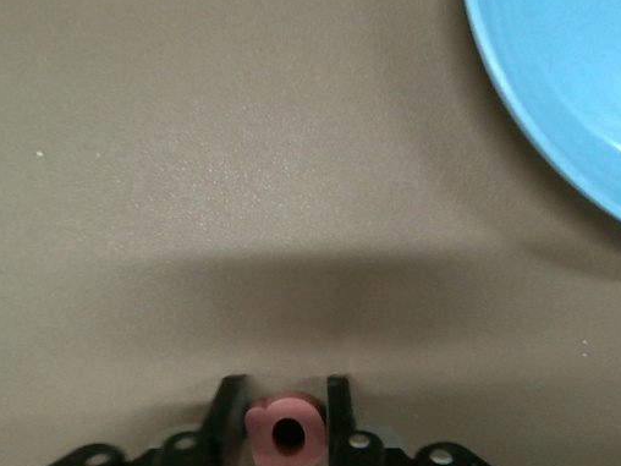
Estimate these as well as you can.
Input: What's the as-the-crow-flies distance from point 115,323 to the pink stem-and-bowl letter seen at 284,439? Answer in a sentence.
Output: It comes to 6.7 centimetres.
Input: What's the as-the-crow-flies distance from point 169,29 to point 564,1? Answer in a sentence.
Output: It comes to 13.4 centimetres.
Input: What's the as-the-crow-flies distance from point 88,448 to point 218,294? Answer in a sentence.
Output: It comes to 5.9 centimetres.
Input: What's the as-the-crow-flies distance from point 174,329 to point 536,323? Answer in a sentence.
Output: It comes to 12.1 centimetres.
